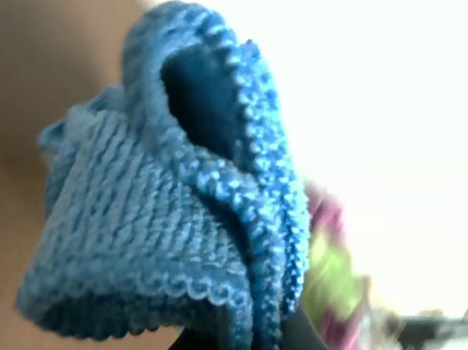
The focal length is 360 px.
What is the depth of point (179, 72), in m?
0.08
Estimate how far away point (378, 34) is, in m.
0.37
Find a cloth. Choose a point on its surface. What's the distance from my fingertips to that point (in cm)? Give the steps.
Where the fingertips would meet: pixel (243, 288), depth ~ 9.5 cm
Cloth: pixel (172, 248), depth ~ 6.3 cm
Ahead = object depth - fingertip depth = 6.3 - 9.5 = -3.2 cm
Right of the fingertips ~ -1.2 cm
Down from the fingertips ~ -1.8 cm
Distance = sqrt(ahead**2 + right**2 + down**2) = sqrt((-3.2)**2 + (-1.2)**2 + (-1.8)**2) = 3.9 cm
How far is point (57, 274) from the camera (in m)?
0.06
